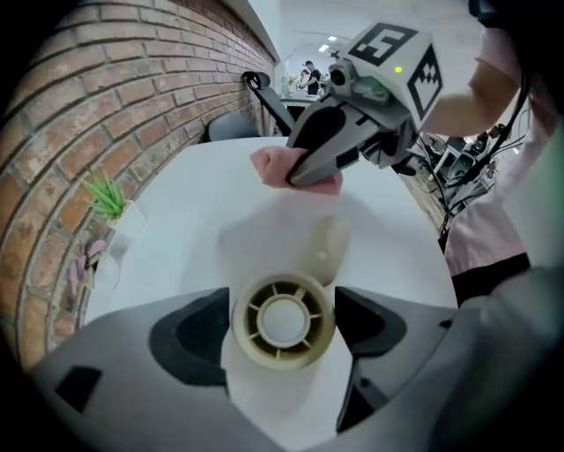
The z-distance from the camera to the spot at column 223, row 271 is 13.2 cm.
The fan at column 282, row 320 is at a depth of 7.4 cm.
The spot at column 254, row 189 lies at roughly 20.6 cm from the camera.
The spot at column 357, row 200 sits 19.1 cm from the camera.
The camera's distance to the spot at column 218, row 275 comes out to 12.9 cm.
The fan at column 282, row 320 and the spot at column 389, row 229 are 18.4 cm apart.
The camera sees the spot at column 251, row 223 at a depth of 16.8 cm.
